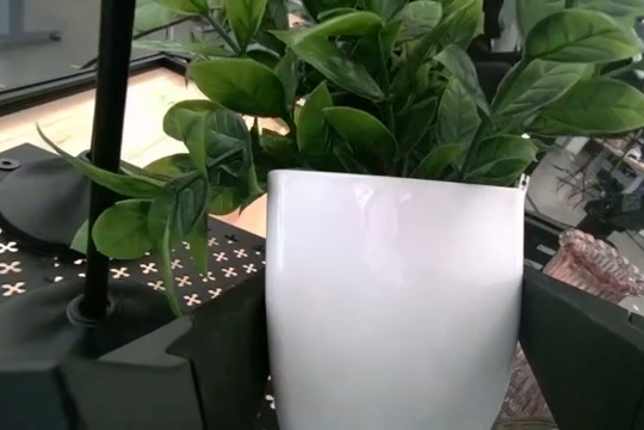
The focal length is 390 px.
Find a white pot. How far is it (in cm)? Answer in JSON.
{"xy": [394, 260], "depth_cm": 7.6}
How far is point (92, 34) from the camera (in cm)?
289.1
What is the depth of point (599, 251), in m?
0.17
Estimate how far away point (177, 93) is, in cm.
65.4
